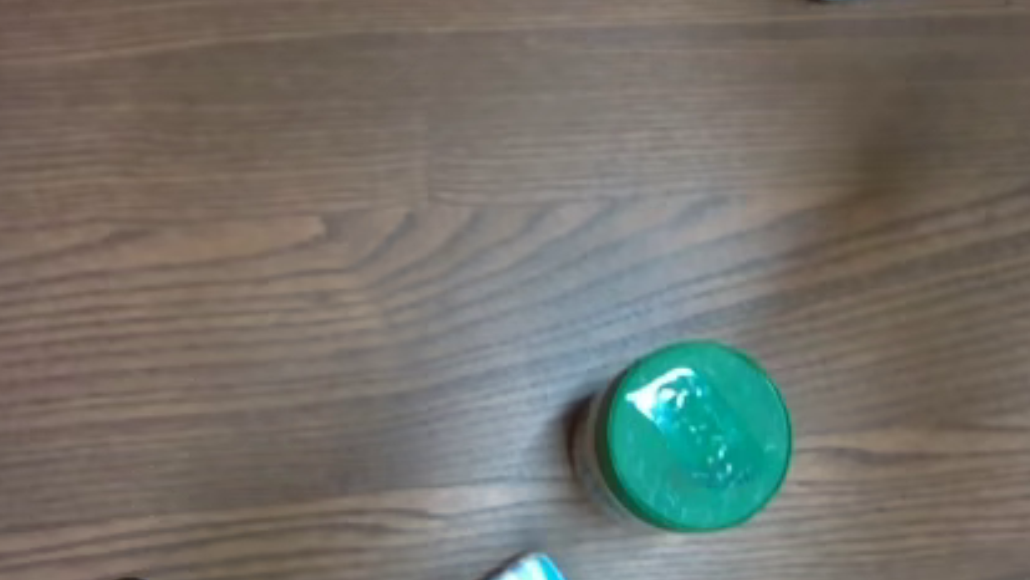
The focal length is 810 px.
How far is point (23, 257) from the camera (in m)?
0.333
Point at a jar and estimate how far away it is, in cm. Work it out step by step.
Position in the image: (682, 429)
Edges: (621, 511), (763, 368)
Apparent span = sqrt((763 - 621)**2 + (511 - 368)**2) = 202 px
Real span ~ 6.9 cm
Distance = focal length * real span / apparent span = 810 * 6.9 / 202 = 27.7 cm
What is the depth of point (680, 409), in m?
0.272
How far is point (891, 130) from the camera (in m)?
0.408
